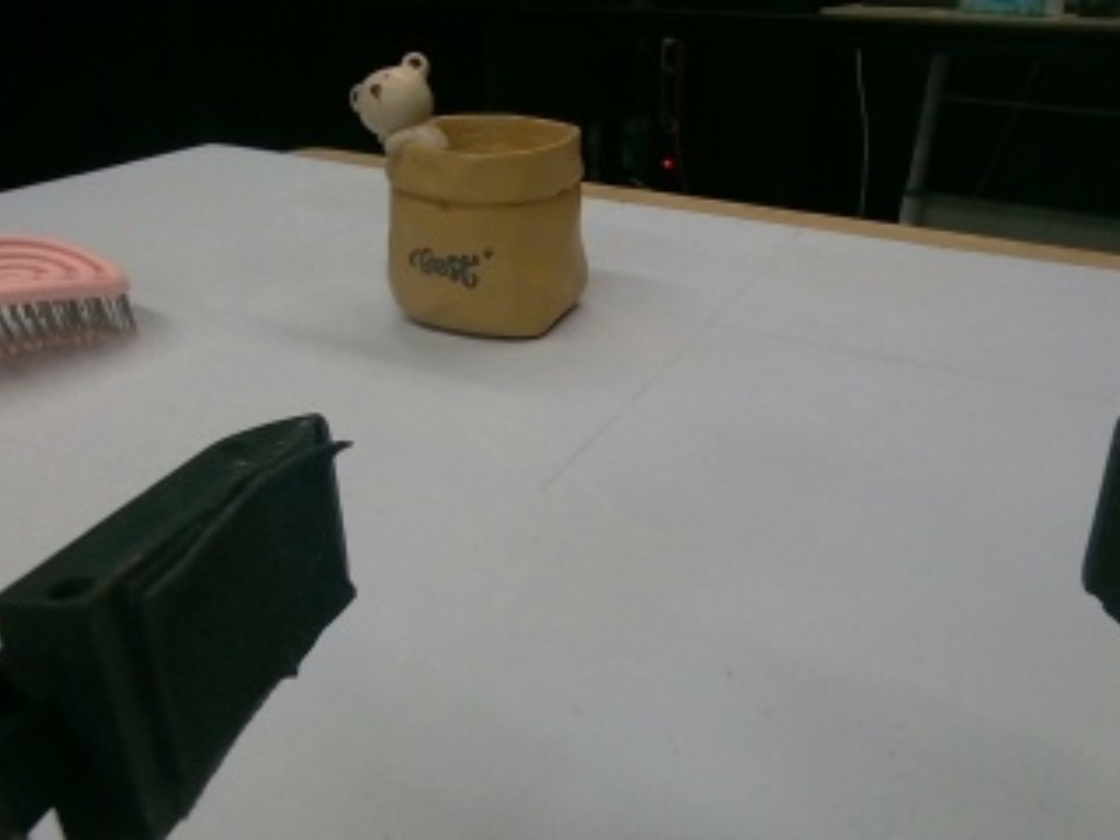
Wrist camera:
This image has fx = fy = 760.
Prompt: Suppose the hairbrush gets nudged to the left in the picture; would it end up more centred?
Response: no

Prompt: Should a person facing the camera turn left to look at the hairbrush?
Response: no

